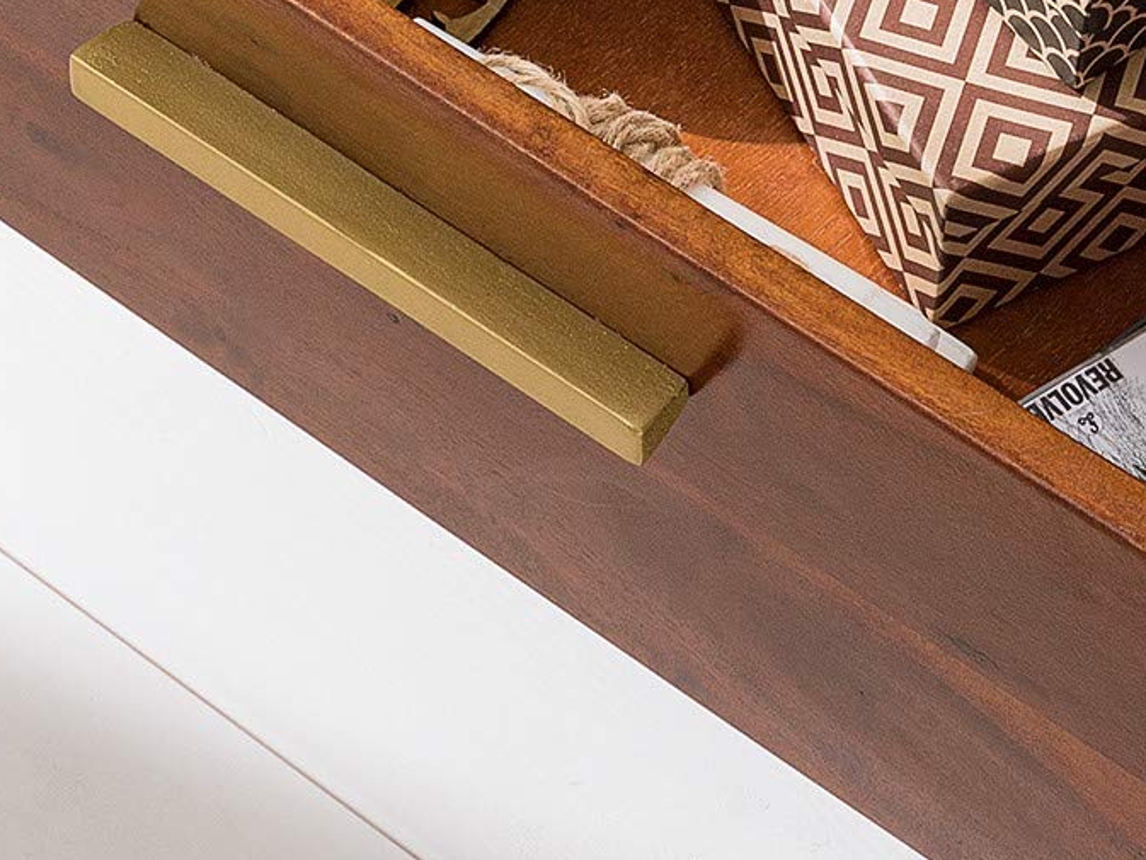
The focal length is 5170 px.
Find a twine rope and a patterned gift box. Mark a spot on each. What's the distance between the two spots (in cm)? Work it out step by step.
Twine rope: pixel (613, 123), depth ~ 149.2 cm
Patterned gift box: pixel (945, 55), depth ~ 146.1 cm
Offset across the image ~ 9.7 cm
Depth offset = 149.2 - 146.1 = 3.1 cm
Total distance = sqrt(offset across the image**2 + depth offset**2) = sqrt(9.7**2 + 3.1**2) = 10.2 cm
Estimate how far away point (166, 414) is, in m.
1.826
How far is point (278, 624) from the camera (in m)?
1.773
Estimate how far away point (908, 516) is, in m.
1.280
